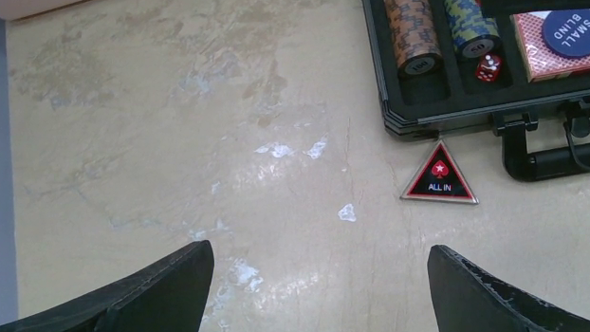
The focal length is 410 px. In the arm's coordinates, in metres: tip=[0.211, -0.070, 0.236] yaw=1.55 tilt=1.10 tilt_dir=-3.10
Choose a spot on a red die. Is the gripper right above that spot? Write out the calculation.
Red die: at (489, 66)
Spot straight below the gripper: (363, 275)
Gap right in the image: about 0.113 m
Gap up in the image: about 0.172 m
Image right, in the arm's axes = (cos(yaw), sin(yaw)) = (cos(1.55), sin(1.55)) = (0.021, 1.000)
Image up, in the arm's axes = (-sin(yaw), cos(yaw)) = (-1.000, 0.021)
Move = gap right * image right + gap up * image up = 0.113 * (0.021, 1.000) + 0.172 * (-1.000, 0.021) = (-0.170, 0.117) m
New position = tip + move = (0.211, -0.070) + (-0.170, 0.117) = (0.041, 0.047) m
Length of the move = sqrt((-0.170)^2 + 0.117^2) = 0.206 m
Lined up (within 0.02 m)? 0.206 >= 0.02, so no
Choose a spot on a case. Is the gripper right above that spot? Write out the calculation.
Case: at (436, 102)
Spot straight below the gripper: (363, 275)
Gap right in the image: about 0.066 m
Gap up in the image: about 0.140 m
Image right, in the arm's axes = (cos(yaw), sin(yaw)) = (cos(1.55), sin(1.55)) = (0.021, 1.000)
Image up, in the arm's axes = (-sin(yaw), cos(yaw)) = (-1.000, 0.021)
Move = gap right * image right + gap up * image up = 0.066 * (0.021, 1.000) + 0.140 * (-1.000, 0.021) = (-0.139, 0.069) m
New position = tip + move = (0.211, -0.070) + (-0.139, 0.069) = (0.072, -0.001) m
Length of the move = sqrt((-0.139)^2 + 0.069^2) = 0.155 m
Lined up (within 0.02 m)? 0.155 >= 0.02, so no
